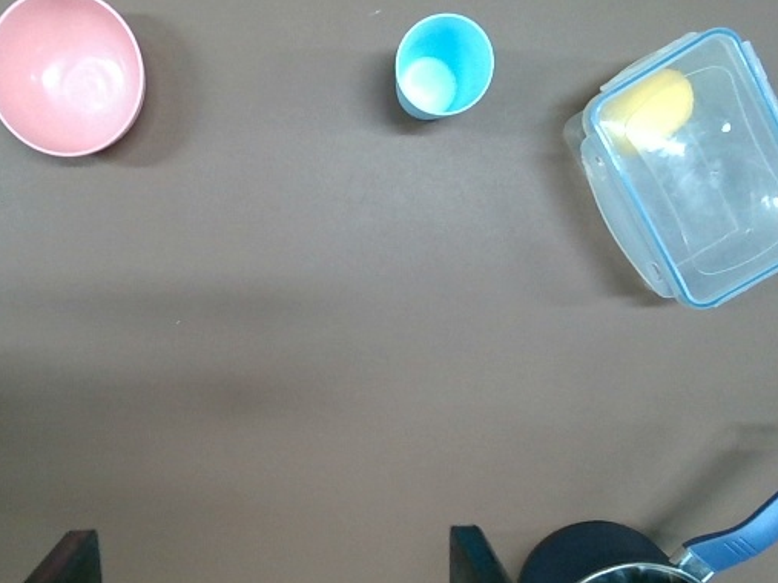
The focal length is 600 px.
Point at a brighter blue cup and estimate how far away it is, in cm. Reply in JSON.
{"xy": [444, 59], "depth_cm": 52.0}
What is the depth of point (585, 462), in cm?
58.8
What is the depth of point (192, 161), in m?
0.55
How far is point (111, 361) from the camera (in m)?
0.58
